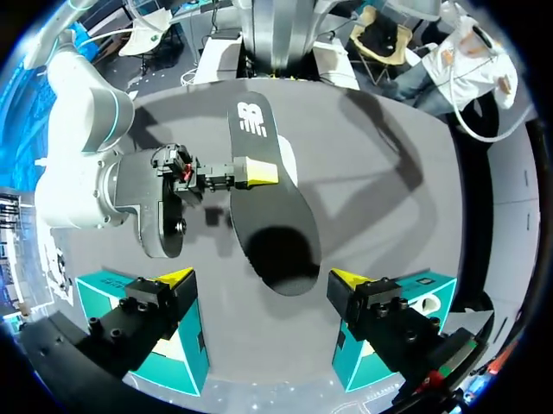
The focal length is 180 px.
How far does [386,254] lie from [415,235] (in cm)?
13.5

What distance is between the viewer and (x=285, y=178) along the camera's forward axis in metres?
0.206

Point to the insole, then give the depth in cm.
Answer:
(270, 216), 19.4 cm

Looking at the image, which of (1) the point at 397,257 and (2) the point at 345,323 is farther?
(1) the point at 397,257

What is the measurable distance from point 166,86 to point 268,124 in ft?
5.753

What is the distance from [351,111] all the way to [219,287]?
2.027 feet

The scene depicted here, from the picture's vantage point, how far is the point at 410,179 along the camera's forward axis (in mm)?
455

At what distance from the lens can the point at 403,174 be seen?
455mm

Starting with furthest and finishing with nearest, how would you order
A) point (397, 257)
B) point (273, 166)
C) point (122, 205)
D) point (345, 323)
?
point (397, 257) → point (345, 323) → point (273, 166) → point (122, 205)

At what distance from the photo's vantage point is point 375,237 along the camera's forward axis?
1.438 ft

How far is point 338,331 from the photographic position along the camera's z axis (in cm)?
41.4

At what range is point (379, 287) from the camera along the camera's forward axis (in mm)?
65

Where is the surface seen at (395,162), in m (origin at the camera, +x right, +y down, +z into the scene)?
(0.384, -0.135, 0.456)

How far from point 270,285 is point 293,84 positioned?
54.0 centimetres

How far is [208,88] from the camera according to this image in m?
0.454

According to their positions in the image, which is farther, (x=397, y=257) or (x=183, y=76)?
(x=183, y=76)

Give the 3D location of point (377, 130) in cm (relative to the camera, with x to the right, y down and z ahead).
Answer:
(33.0, -23.4, 46.1)

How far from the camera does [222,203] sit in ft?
1.416
